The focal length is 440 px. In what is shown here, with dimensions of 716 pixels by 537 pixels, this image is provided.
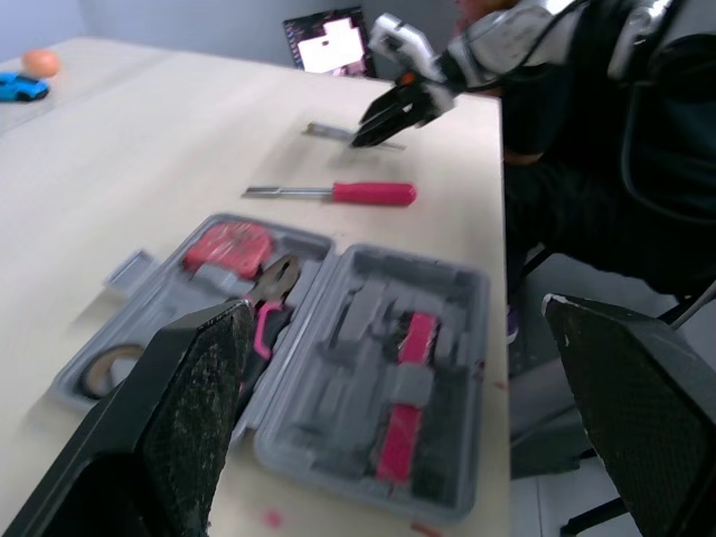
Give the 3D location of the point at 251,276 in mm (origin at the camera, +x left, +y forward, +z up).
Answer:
(86, 339, -5)

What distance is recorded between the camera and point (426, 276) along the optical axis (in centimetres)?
35.2

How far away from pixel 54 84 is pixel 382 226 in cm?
59.7

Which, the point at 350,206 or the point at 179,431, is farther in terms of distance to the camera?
the point at 350,206

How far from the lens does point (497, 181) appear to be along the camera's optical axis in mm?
508

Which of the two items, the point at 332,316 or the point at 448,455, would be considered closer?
the point at 448,455

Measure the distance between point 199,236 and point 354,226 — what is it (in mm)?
140

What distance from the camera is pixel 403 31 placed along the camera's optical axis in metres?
0.418

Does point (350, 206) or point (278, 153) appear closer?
point (350, 206)

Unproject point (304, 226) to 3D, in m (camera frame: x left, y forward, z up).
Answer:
(0.055, 0.415, 0.041)

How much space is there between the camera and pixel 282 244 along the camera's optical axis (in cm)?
37.1

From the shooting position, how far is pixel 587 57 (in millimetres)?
371

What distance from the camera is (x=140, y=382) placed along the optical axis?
0.204 ft

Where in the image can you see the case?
(335, 359)

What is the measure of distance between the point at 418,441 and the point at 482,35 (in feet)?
1.206

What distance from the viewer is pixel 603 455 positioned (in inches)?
3.12

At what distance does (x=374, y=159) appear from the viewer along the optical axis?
1.731 ft

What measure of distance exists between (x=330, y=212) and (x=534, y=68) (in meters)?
0.236
